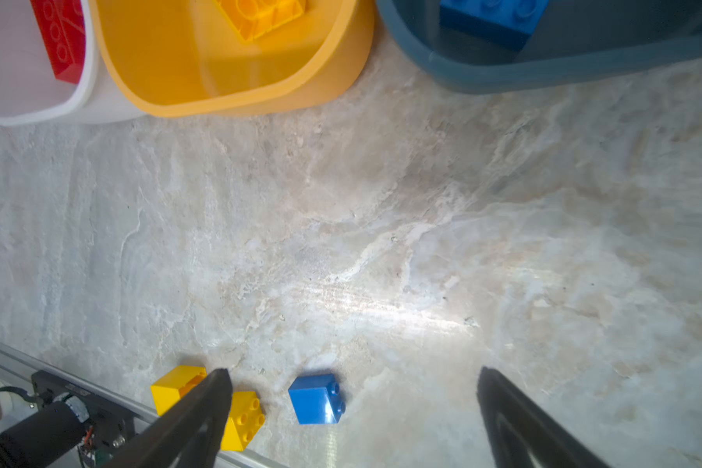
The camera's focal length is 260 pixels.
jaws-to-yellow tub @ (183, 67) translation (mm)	123 to the left, then 103 up, then 162 forward
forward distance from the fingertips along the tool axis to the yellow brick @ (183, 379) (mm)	112
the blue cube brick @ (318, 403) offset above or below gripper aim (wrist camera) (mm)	125 down
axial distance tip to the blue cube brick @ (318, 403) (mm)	72
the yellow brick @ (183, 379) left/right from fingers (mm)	168 to the left
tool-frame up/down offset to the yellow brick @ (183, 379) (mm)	150 down
